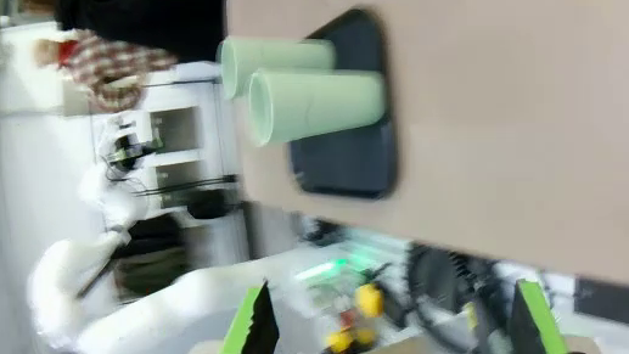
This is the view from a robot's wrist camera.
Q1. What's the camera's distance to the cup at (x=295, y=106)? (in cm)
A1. The cup at (x=295, y=106) sits about 48.3 centimeters away.

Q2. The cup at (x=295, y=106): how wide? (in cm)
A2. I'd say 7.4 centimeters.

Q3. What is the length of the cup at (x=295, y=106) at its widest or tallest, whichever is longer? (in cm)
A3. Probably 17.2 centimeters.

